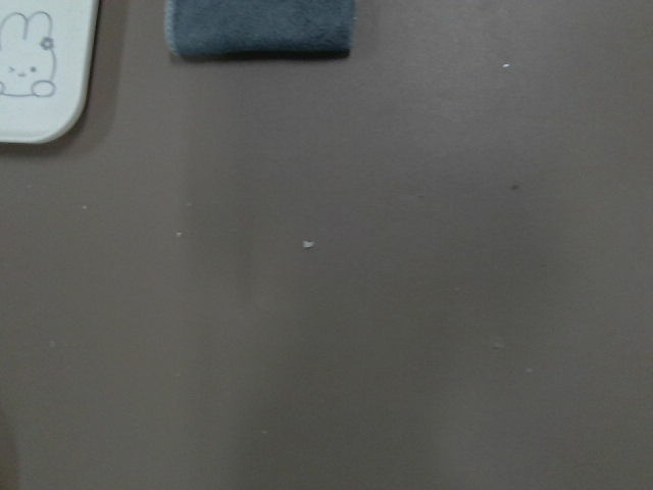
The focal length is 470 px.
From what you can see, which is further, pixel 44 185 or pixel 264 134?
pixel 44 185

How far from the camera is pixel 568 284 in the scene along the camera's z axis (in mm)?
273

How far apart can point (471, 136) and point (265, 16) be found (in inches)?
5.96

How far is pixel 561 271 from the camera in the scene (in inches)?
10.79

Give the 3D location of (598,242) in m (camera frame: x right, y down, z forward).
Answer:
(0.156, -0.001, 0.272)

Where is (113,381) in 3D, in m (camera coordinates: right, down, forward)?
(-0.141, 0.091, 0.310)

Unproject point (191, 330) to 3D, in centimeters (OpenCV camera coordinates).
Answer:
(-8.8, 5.6, 30.5)

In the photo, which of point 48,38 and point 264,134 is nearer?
point 264,134

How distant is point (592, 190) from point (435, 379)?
144mm

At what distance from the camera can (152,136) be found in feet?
1.049

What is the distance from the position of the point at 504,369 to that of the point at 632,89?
181 mm

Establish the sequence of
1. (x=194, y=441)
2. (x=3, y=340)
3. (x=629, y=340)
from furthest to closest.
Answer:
1. (x=3, y=340)
2. (x=194, y=441)
3. (x=629, y=340)

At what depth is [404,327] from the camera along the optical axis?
28.5cm

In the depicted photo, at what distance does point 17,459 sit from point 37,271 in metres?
0.127

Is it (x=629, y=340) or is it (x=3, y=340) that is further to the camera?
(x=3, y=340)

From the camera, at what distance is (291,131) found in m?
0.305

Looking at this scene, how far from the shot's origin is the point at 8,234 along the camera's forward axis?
1.081 feet

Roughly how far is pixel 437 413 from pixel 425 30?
23.6 cm

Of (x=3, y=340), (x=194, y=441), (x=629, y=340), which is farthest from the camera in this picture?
(x=3, y=340)

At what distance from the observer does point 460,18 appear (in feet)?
0.969

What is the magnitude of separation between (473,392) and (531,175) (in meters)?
0.133

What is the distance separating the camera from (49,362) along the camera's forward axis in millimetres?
317

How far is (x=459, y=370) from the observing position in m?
0.278
